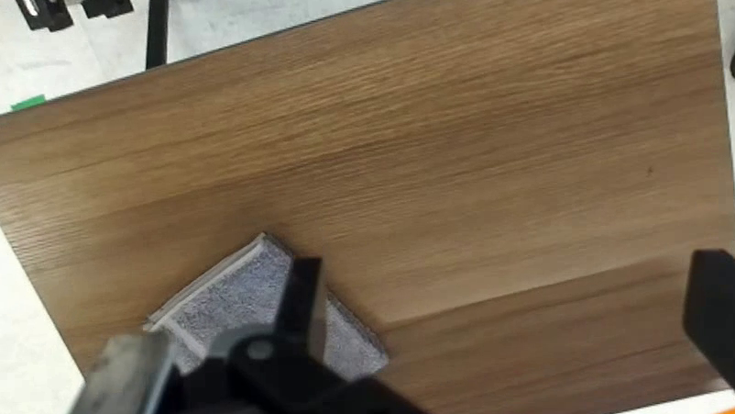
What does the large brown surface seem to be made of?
It seems to be made of wood or a wood-look laminate.
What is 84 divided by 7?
84 divided by 7 is 12.
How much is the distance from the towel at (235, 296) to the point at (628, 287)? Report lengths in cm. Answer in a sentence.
The distance of the towel at (235, 296) from the point at (628, 287) is about 35.2 cm.
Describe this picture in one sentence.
A folded grey cloth lies on a brown wood-grain board, with dark gripper parts showing at the bottom and right edges.
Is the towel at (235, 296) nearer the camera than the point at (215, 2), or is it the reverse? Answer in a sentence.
Between the point at (215, 2) and the towel at (235, 296), the nearer to the camera turns out to be the towel at (235, 296).
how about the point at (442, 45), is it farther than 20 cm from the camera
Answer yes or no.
Yes.
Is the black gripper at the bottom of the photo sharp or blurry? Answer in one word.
Blurry
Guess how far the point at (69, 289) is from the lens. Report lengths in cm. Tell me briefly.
The point at (69, 289) is at a depth of 63.1 cm.
